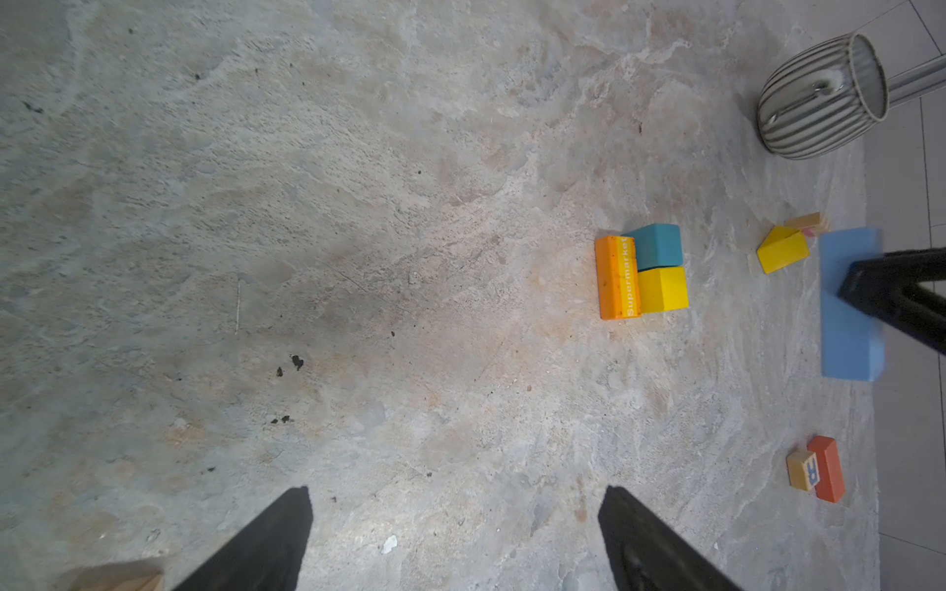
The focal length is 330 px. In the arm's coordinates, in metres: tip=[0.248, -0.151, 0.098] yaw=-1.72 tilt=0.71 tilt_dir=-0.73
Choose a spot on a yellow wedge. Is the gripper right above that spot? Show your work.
Yellow wedge: pixel (782, 249)
Going straight down, the gripper lands at: (378, 436)
Gap right in the picture ≈ 0.420 m
Gap up in the picture ≈ 0.145 m
Picture right, in the arm's axes = (cos(yaw), sin(yaw)) = (cos(-1.72), sin(-1.72)) = (-0.149, -0.989)
Picture up, in the arm's axes = (-sin(yaw), cos(yaw)) = (0.989, -0.149)
Move = gap right * picture right + gap up * picture up = 0.420 * (-0.149, -0.989) + 0.145 * (0.989, -0.149) = (0.081, -0.437) m
Goal = tip + move = (0.248, -0.151) + (0.081, -0.437) = (0.329, -0.588) m
Length of the move = sqrt(0.081^2 + (-0.437)^2) = 0.444 m
Lined up (within 0.02 m)? 0.444 >= 0.02, so no
